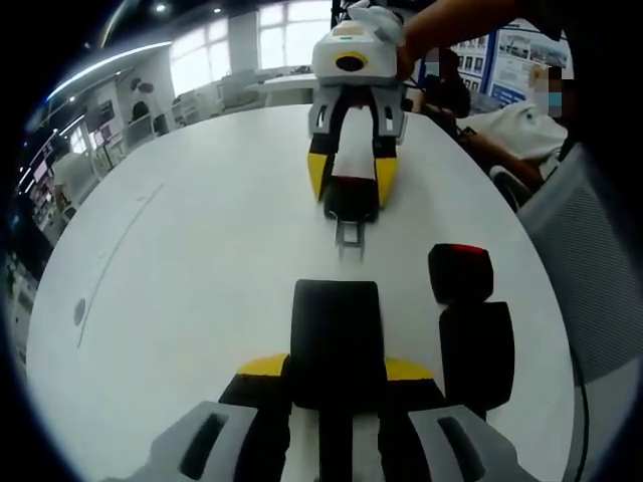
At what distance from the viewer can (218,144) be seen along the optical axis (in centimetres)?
34.2

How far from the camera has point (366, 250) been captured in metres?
0.178

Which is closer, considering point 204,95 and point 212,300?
point 212,300

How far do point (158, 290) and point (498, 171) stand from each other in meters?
0.971

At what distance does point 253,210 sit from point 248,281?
87 mm

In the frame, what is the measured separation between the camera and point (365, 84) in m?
0.160

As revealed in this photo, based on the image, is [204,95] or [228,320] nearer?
[228,320]

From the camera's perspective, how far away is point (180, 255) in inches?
6.76

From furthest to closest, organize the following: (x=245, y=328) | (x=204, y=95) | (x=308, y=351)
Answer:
(x=204, y=95) > (x=245, y=328) > (x=308, y=351)

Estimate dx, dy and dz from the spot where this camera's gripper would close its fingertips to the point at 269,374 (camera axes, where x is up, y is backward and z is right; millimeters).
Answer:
(5, 30, -32)

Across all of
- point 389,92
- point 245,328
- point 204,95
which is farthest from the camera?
point 204,95

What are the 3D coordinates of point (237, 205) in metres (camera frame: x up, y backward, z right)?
(0.059, -0.215, -0.103)

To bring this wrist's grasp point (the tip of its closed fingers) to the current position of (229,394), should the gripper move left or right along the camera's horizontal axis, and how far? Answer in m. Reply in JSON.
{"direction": "left", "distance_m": 0.044}

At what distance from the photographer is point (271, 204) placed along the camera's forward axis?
21.4cm

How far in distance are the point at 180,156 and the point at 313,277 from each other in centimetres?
42.0

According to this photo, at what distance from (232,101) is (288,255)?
11.811 ft

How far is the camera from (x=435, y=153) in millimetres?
319

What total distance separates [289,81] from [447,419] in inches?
88.48

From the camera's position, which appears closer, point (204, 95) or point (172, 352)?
point (172, 352)

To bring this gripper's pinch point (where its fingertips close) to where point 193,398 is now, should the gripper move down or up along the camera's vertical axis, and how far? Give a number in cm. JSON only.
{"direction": "down", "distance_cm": 3.7}

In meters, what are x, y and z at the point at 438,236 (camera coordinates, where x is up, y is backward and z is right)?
(0.022, -0.191, 0.106)

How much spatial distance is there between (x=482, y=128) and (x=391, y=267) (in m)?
0.974

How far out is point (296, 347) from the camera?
0.100 metres

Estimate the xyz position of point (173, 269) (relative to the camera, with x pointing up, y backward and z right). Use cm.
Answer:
(-1.1, -16.2, -15.0)

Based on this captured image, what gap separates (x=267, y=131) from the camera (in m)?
0.367

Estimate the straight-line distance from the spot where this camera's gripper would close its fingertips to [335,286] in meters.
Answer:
0.043

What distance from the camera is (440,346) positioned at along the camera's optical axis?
0.418 ft
